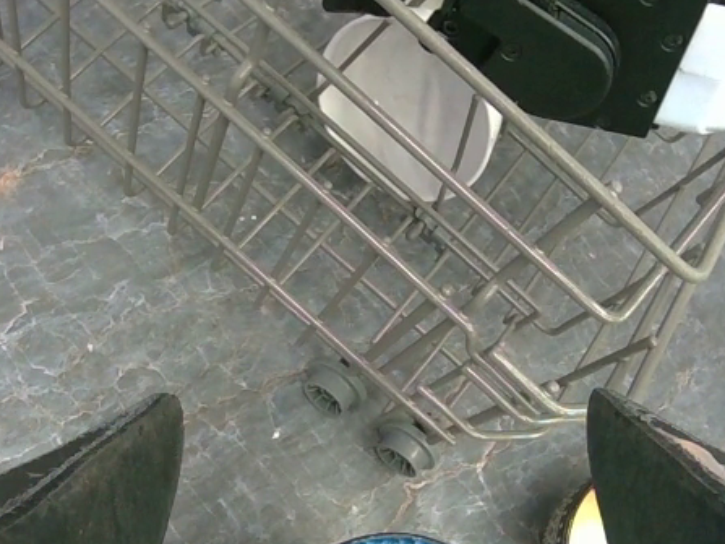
What's the distance between the spot at pixel column 20, row 280 and the spot at pixel column 36, row 13 in mm?
175 mm
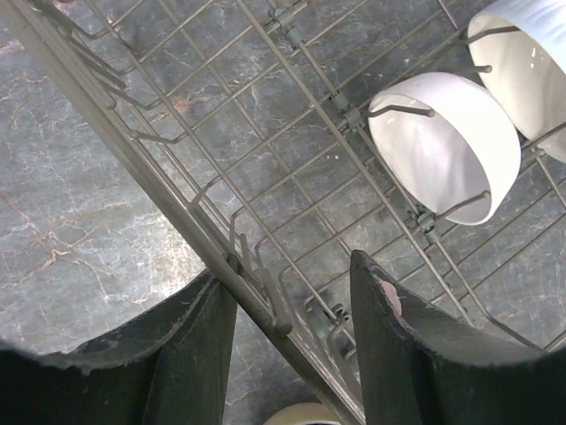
What's the distance between the spot at pixel column 78, row 280 and the spot at pixel column 139, row 232 in mm?
62 mm
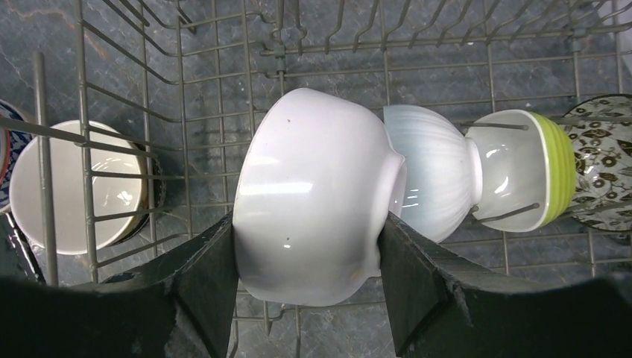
What's the distance between the spot at pixel column 322, row 66 and the spot at pixel column 313, row 334 in mm?
300 mm
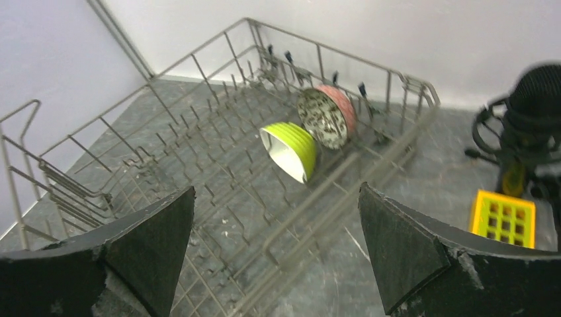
What's the distance between the spot at pixel column 444, row 80 and the spot at pixel column 250, row 253 in mm?
481 mm
